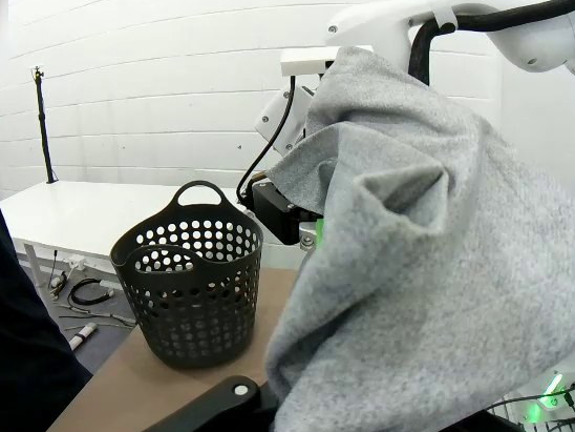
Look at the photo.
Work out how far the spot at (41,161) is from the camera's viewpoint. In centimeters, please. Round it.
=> 203
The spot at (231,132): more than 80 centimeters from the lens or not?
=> yes
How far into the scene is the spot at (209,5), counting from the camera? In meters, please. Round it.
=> 1.55
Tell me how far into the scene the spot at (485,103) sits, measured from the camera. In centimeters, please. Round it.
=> 148
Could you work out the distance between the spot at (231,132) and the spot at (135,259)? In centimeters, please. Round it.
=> 130
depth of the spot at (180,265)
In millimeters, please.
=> 688
